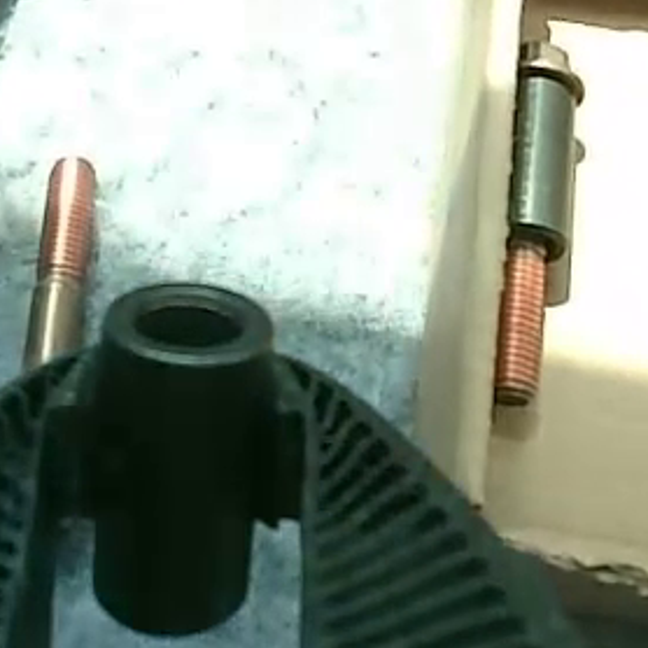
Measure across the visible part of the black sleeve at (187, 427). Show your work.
True size: about 3.9 cm
Endpoints: (184, 285), (192, 632)
Size in the image = sqrt((192 - 184)^2 + (632 - 285)^2) = 347 px
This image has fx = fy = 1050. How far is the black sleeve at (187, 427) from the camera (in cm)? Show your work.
Depth = focal length * true size / size in the image = 1050 * 3.9 / 347 = 11.8 cm
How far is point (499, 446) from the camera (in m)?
0.190
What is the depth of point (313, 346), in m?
0.200
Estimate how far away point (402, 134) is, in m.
0.224
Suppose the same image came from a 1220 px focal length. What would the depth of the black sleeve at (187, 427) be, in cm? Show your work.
Depth = focal length * true size / size in the image = 1220 * 3.9 / 347 = 13.7 cm
